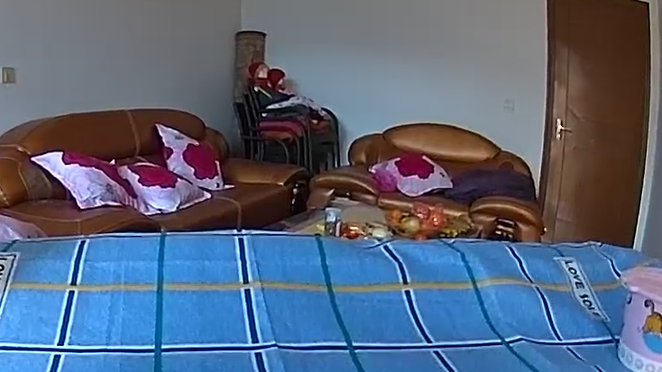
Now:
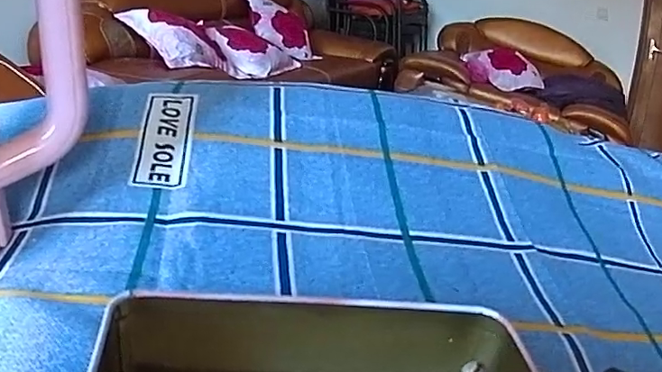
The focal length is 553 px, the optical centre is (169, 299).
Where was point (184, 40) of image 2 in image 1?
[95, 181]
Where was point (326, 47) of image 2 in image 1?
[239, 174]
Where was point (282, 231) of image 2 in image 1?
[59, 354]
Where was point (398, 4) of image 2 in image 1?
[308, 124]
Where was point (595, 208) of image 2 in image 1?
[365, 303]
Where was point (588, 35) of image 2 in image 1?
[495, 128]
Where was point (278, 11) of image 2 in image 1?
[189, 144]
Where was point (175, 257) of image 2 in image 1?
out of view
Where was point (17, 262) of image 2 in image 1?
out of view
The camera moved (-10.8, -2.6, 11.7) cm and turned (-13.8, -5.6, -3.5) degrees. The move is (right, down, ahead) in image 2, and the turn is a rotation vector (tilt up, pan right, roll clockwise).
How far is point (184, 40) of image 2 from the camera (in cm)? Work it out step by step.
Match in image 1: (95, 181)
Lens distortion: too large to triangulate
Depth ≈ 207.4 cm
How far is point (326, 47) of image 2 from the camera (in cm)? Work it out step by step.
Match in image 1: (239, 174)
Lens distortion: too large to triangulate
Depth ≈ 297.1 cm
